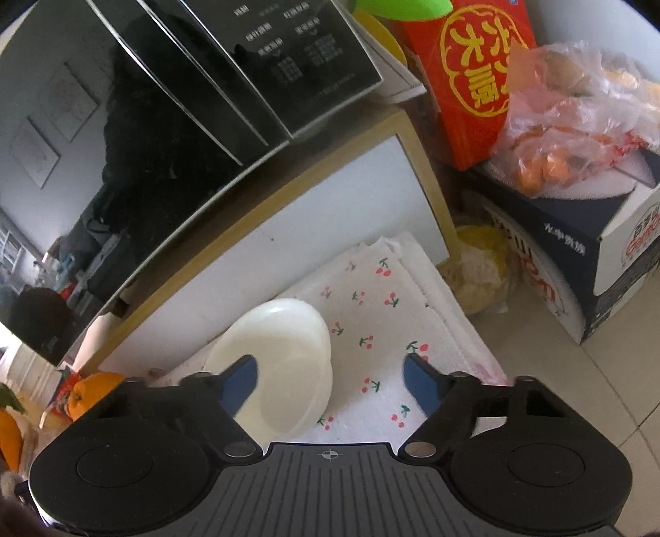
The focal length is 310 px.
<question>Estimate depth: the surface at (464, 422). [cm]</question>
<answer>It's 6.5 cm away.</answer>
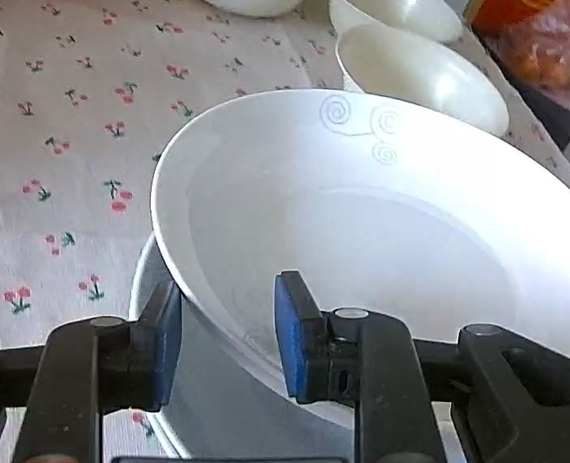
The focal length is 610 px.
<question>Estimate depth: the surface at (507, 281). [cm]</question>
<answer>It's 22.2 cm away.</answer>
